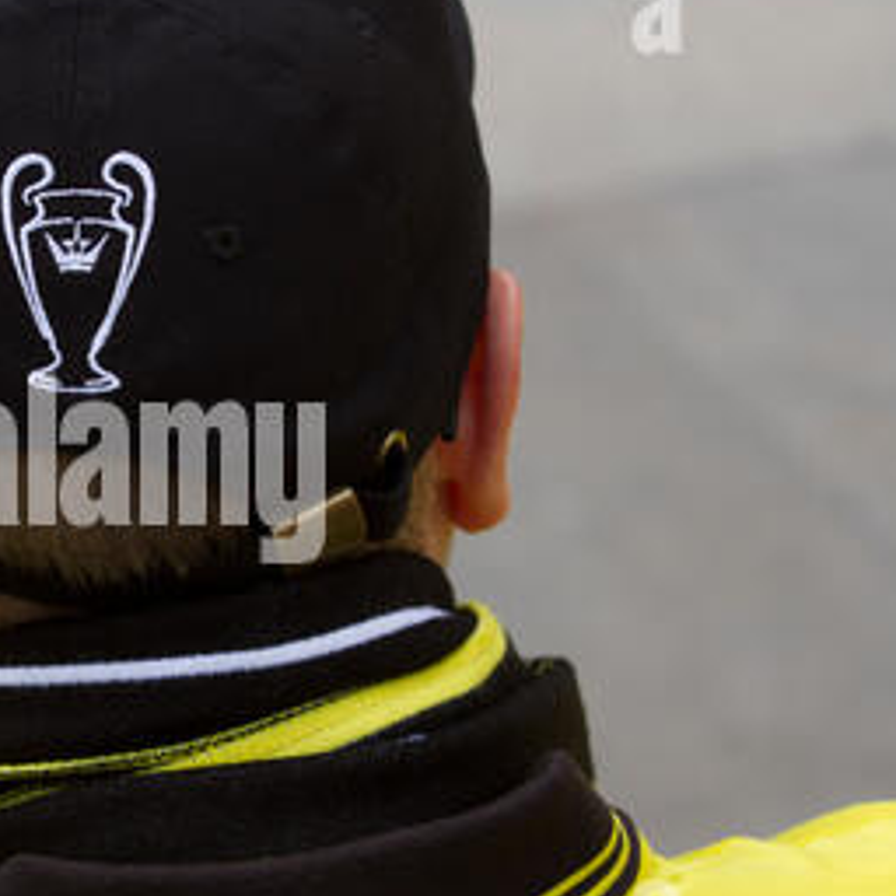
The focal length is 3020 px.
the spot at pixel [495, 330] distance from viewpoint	80.3 centimeters
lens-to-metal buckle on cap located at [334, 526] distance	75.0 centimeters
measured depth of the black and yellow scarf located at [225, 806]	71.8 centimeters
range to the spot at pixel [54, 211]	72.4 centimeters
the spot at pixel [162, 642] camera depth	73.1 centimeters
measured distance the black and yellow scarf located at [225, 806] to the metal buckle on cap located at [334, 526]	7.9 centimeters
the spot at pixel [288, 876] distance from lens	70.4 centimeters
